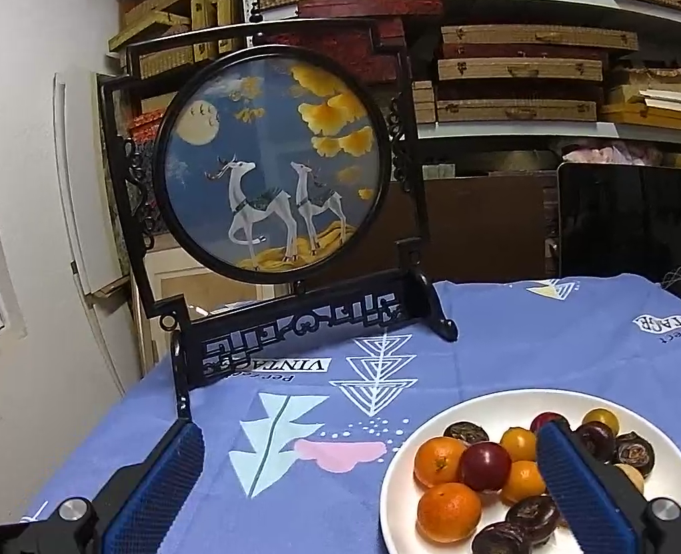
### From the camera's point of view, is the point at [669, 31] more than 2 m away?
No.

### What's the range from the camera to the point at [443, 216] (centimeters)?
Depth: 123.9 cm.

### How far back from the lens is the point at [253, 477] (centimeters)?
Roughly 35.0 cm.

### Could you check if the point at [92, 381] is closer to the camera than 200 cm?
Yes.

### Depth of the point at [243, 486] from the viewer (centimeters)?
That's 33.9 cm.

